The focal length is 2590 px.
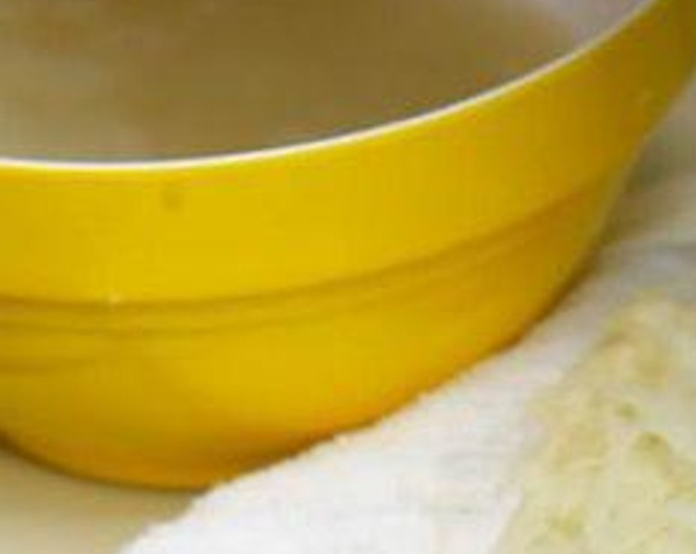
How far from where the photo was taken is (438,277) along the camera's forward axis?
560 mm

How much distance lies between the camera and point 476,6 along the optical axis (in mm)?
687

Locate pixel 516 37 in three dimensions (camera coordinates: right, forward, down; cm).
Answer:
(4, 67, -6)

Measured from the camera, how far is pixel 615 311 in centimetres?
61

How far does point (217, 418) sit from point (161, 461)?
0.09ft

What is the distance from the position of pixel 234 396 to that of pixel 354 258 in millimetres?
46

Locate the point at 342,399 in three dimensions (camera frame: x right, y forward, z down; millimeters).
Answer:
(-1, 577, 27)

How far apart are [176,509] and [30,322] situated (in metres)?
0.07

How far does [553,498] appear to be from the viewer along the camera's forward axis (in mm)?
529

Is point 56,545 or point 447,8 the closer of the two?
point 56,545

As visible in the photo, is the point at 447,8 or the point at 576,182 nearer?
the point at 576,182

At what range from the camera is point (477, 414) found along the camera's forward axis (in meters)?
0.58

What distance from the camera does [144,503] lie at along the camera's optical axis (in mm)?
595

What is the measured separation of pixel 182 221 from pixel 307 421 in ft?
0.24

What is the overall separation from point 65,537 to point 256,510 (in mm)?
53

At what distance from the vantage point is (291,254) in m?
0.53

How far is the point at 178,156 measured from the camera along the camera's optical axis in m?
0.63

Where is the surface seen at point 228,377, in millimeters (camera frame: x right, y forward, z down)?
(-26, 558, 22)

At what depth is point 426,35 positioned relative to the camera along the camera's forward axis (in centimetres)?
67

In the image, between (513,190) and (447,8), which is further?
(447,8)

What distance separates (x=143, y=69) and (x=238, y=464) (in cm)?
12
